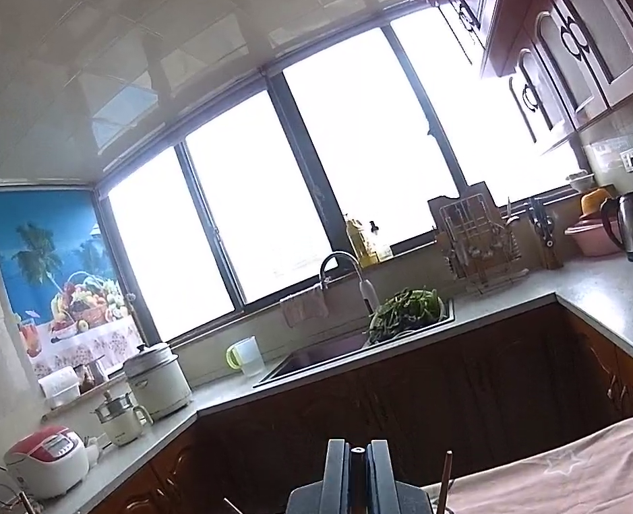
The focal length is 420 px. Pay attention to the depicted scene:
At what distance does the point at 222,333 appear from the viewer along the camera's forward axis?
7.150 feet

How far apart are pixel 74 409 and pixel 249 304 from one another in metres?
1.109

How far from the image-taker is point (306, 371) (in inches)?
58.14

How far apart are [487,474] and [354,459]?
1.750ft

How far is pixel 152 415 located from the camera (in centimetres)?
165.0

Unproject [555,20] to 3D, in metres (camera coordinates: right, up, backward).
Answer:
(0.638, 0.725, -0.907)

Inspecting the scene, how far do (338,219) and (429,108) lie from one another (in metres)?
0.748

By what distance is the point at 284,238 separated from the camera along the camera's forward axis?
2258 mm

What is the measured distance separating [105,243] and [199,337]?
0.950 meters

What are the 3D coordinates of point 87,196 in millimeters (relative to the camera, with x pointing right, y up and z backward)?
(-1508, 470, -2454)

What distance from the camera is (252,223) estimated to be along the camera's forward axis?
231.1cm

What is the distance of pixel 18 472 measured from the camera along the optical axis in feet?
3.354

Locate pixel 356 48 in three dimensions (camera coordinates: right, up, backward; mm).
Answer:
(188, 1160, -2077)

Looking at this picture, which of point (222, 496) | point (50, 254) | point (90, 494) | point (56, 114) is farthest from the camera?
point (50, 254)

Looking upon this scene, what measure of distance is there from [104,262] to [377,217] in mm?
1685

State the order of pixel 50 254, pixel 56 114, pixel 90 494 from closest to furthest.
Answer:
pixel 90 494 → pixel 56 114 → pixel 50 254

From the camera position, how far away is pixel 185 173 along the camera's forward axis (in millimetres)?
2381

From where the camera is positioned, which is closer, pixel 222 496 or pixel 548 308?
pixel 548 308

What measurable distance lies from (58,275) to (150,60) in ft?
4.033

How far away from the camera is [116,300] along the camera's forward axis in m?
2.374

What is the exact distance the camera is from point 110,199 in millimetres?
2561

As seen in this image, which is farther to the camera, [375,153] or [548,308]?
[375,153]
